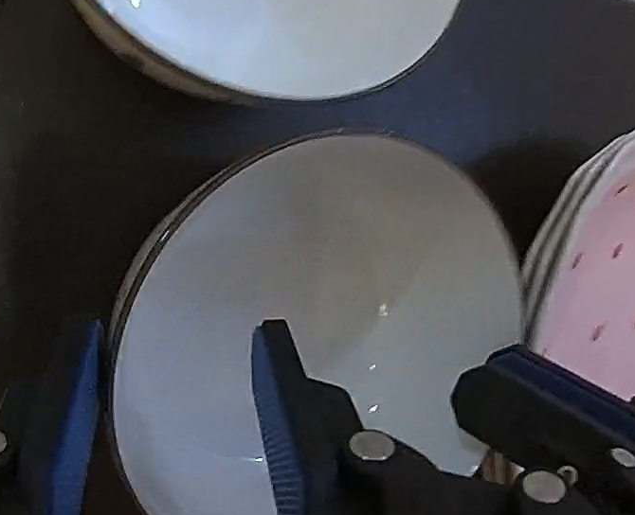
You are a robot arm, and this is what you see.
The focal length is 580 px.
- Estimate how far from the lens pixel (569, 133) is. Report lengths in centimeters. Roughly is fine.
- 25cm
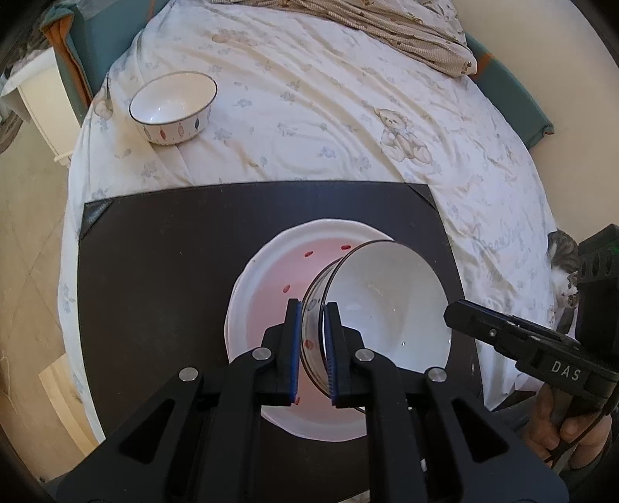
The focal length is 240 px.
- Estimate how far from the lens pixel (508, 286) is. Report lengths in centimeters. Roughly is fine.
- 31cm
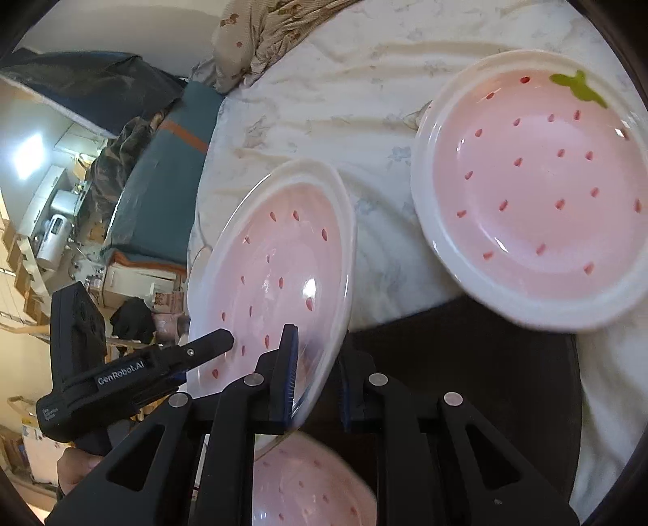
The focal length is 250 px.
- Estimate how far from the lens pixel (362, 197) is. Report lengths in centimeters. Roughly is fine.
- 22cm
